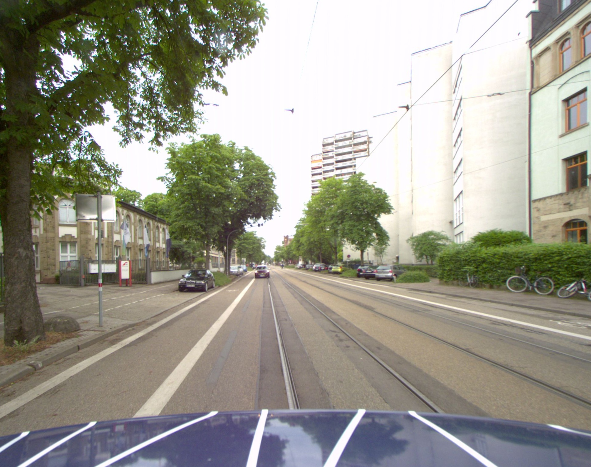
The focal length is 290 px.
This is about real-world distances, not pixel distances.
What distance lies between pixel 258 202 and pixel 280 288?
17.9 m

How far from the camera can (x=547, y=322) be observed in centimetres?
868

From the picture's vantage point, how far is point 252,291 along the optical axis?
55.4ft

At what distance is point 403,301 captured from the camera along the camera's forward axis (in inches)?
512

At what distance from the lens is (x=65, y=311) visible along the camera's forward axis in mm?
9300

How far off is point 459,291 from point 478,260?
186cm

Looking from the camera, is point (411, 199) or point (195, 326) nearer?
point (195, 326)

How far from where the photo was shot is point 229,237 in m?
33.1

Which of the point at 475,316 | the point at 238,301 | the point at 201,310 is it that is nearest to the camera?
the point at 475,316

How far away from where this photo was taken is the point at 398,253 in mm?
47820

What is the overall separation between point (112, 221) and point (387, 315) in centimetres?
854

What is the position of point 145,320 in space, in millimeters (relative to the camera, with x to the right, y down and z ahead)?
(-4895, 2791, 8579)

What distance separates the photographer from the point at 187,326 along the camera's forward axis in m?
7.54

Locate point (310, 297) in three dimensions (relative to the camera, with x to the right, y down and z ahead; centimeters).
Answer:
(65, 318, 1398)

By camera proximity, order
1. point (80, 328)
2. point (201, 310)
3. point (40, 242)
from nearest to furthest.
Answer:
1. point (80, 328)
2. point (201, 310)
3. point (40, 242)

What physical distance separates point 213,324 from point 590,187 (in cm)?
1842

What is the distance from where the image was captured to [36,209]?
5513 millimetres

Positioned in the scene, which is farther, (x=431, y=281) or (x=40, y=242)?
(x=431, y=281)

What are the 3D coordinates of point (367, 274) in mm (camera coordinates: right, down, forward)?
(6641, 3920, 27785)

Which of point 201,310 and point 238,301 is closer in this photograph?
point 201,310

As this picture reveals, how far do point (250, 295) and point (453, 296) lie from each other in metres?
10.1

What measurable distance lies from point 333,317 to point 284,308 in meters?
2.35

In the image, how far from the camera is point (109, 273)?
20.2 m
